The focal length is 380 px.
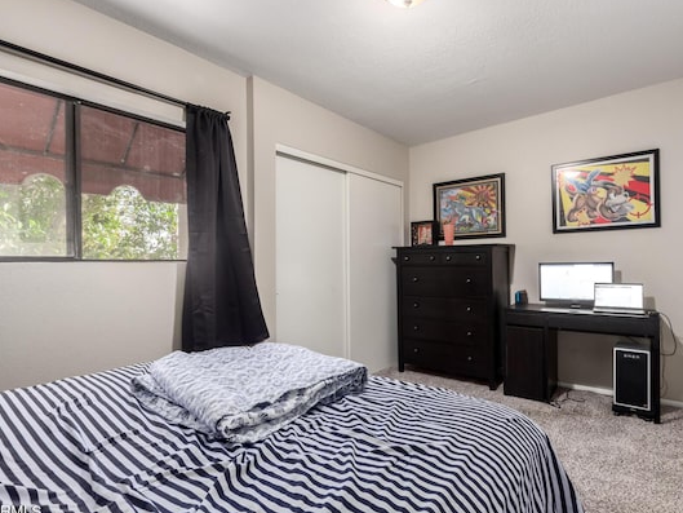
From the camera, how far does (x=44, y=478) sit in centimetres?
87

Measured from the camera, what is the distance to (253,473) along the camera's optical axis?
2.83 ft

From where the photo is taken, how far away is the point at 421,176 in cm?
424

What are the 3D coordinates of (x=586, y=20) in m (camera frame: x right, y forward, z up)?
(1.37, 2.04, 1.31)

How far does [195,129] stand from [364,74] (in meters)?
1.23

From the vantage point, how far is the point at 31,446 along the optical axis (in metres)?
1.01

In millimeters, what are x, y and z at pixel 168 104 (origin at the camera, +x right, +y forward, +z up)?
(-1056, 2409, 937)

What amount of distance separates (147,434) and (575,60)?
122 inches

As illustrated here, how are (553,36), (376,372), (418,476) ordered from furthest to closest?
(376,372) → (553,36) → (418,476)

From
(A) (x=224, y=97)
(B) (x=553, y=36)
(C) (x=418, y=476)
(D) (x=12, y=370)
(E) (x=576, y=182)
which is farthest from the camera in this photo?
(E) (x=576, y=182)

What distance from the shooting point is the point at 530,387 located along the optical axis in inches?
115

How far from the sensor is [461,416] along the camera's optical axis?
3.63 feet

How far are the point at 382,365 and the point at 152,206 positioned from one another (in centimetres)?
263

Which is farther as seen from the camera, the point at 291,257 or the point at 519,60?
the point at 291,257

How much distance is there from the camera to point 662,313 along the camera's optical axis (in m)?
2.78

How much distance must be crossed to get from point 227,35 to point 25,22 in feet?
3.08

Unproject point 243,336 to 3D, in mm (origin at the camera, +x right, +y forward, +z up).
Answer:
(-655, 2598, -542)

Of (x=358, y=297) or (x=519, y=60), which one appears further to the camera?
(x=358, y=297)

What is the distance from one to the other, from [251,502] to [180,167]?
7.20 ft

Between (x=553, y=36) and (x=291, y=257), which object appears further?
(x=291, y=257)

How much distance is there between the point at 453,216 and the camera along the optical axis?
3939 mm

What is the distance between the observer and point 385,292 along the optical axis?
13.1ft

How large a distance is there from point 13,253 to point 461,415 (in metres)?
2.11
